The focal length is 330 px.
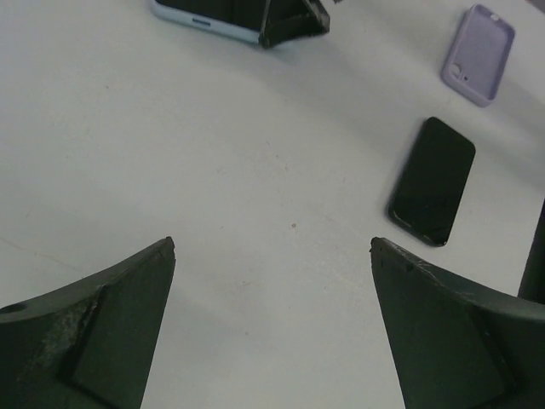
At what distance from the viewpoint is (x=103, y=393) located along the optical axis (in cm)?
8.9

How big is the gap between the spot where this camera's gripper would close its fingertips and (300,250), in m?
0.16

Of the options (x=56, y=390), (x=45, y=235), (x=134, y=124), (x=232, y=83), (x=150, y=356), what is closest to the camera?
(x=56, y=390)

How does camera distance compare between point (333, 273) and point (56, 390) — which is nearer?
point (56, 390)

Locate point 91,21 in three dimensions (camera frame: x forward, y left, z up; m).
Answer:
(0.322, 0.180, 0.181)

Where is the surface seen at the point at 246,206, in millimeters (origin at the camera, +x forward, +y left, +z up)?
(308, 27, 0)

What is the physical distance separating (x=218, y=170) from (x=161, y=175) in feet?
0.17

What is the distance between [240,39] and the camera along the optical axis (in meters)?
0.36

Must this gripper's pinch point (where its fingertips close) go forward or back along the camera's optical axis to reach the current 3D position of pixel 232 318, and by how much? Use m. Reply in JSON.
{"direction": "forward", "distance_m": 0.128}

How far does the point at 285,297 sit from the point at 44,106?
269 millimetres

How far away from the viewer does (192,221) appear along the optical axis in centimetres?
29.2

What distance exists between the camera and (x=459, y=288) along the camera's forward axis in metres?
0.09

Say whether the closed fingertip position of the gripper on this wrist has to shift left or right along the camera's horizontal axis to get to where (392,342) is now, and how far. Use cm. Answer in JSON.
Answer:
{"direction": "right", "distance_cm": 4.4}

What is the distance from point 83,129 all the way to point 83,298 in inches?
10.06

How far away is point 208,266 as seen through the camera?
11.20 inches

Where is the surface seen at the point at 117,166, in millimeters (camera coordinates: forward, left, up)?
(290, 138, 35)

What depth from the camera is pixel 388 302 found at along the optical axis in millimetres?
124

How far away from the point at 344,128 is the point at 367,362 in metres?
0.23

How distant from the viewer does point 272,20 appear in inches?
12.61

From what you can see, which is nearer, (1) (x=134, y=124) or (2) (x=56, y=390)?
(2) (x=56, y=390)

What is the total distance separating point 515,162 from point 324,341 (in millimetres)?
331

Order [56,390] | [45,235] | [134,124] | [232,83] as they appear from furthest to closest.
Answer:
[232,83], [134,124], [45,235], [56,390]

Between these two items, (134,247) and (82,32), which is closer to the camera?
(134,247)

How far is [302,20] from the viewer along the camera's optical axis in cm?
30.5

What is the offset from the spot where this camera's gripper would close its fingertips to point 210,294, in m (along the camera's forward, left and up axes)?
(0.129, 0.052, -0.055)

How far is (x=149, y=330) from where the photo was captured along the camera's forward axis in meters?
0.12

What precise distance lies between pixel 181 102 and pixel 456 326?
0.31 m
